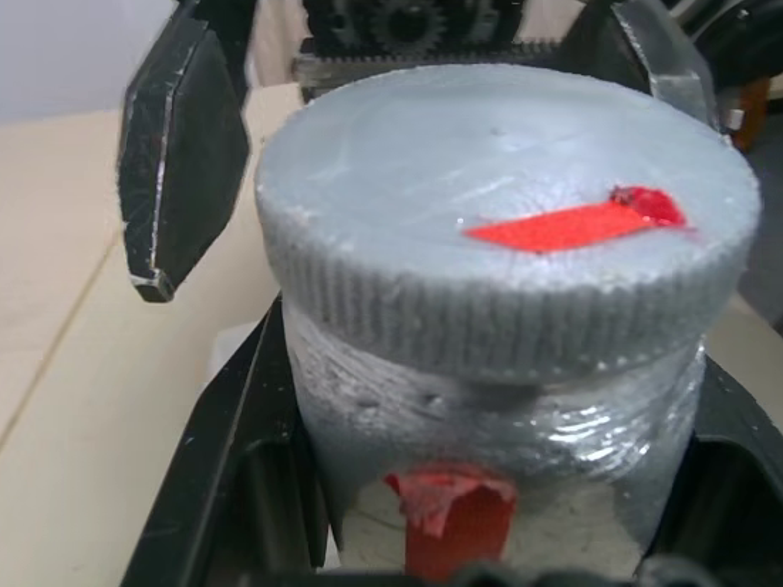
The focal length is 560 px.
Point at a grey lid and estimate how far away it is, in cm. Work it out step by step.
Position in the image: (404, 159)
Opposite edges: (256, 184), (743, 260)
Span in the image = sqrt((743 - 256)^2 + (260 - 184)^2) = 493 px
Actual span: about 4.7 cm
Depth = focal length * actual span / span in the image = 560 * 4.7 / 493 = 5.3 cm
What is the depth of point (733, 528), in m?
0.061
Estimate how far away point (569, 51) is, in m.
0.118
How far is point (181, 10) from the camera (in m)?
0.101
